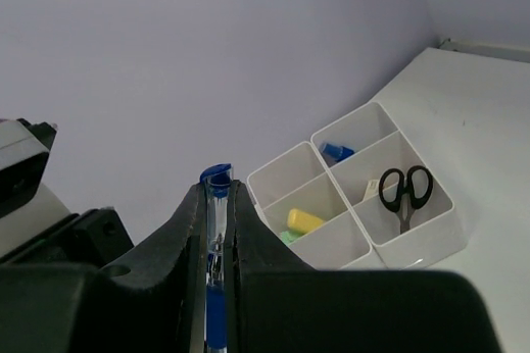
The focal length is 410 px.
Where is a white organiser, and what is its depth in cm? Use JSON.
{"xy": [358, 236], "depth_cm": 45.4}
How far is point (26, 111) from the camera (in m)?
0.531
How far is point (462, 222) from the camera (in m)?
0.462
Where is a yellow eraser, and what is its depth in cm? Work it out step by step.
Position in the image: (304, 222)
Edge pixels: (288, 217), (317, 228)
Size in pixels = √((317 − 288)² + (228 − 217)²) = 31 px
Physical size ≈ 3.8 cm
Depth = focal length × physical size / size in pixels = 410 × 3.8 / 31 = 50.3 cm
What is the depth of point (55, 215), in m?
0.216
